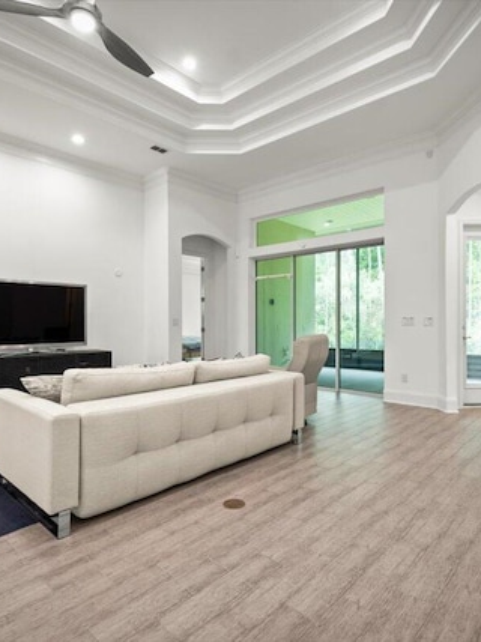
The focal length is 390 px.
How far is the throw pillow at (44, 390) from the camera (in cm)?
247.5
